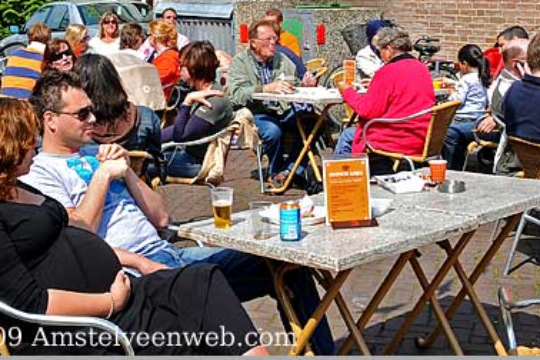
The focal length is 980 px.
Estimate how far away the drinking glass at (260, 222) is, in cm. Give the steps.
Edge pixels: (260, 201), (258, 239)
True size: about 13.2 cm
Size in the image = sqrt((260 - 258)^2 + (239 - 201)^2) = 38 px
Depth = focal length * true size / size in the image = 980 * 13.2 / 38 = 340.4 cm
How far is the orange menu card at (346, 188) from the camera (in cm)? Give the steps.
Edge pixels: (348, 157), (348, 228)
True size: about 24.5 cm
Size in the image = 228 - 157 = 71 px
Depth = focal length * true size / size in the image = 980 * 24.5 / 71 = 338.2 cm
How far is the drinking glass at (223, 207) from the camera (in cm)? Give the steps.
Edge pixels: (222, 186), (222, 228)
True size: about 14.9 cm
Size in the image = 228 - 186 = 42 px
Depth = focal length * true size / size in the image = 980 * 14.9 / 42 = 347.7 cm
